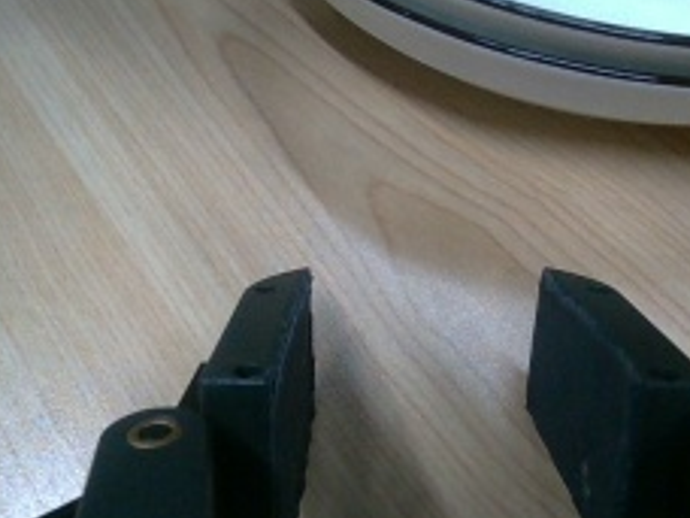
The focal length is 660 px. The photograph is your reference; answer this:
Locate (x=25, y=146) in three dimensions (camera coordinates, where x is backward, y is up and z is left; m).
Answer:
(-0.146, 0.024, 0.070)

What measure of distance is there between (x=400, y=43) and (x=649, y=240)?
0.06 meters

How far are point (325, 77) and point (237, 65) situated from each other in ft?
0.07

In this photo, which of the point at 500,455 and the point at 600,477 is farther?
the point at 500,455

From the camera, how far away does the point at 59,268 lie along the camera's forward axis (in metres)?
0.13

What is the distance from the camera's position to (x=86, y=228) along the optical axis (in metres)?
0.13

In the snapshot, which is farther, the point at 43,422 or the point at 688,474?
the point at 43,422

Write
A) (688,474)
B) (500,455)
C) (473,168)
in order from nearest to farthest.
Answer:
(688,474)
(500,455)
(473,168)

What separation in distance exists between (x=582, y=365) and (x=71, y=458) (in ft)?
0.27

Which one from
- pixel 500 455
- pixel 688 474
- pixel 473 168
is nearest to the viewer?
pixel 688 474

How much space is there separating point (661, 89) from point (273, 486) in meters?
0.08

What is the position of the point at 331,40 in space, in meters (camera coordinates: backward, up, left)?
(-0.161, 0.052, 0.003)

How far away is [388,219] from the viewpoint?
0.13 metres

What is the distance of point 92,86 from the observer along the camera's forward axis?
0.16 metres

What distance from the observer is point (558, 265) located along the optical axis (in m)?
0.12

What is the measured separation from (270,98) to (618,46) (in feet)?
0.25

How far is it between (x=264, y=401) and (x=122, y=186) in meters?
0.08

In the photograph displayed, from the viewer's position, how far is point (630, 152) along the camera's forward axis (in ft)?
0.45

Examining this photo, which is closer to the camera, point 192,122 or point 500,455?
point 500,455

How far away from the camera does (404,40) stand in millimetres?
122

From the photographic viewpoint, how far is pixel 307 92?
5.95 inches

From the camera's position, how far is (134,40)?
0.16 metres

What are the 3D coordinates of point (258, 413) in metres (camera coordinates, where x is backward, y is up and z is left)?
(-0.071, -0.017, 0.009)
